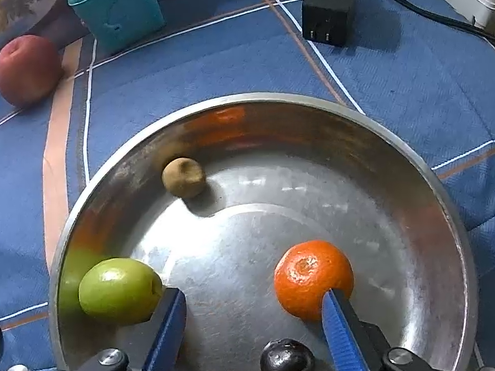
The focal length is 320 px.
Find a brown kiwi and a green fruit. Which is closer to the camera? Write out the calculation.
Brown kiwi: pixel (183, 178), depth ≈ 19.2 cm
Green fruit: pixel (119, 291), depth ≈ 15.7 cm
Compare the depths: 15.7 < 19.2
Closer to the camera: green fruit
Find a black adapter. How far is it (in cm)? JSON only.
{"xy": [327, 10], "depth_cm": 21.5}
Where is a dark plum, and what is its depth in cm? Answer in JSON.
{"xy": [288, 364], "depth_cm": 14.3}
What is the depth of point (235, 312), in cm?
17.9
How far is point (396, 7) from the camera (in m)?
0.261
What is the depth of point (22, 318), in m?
0.192
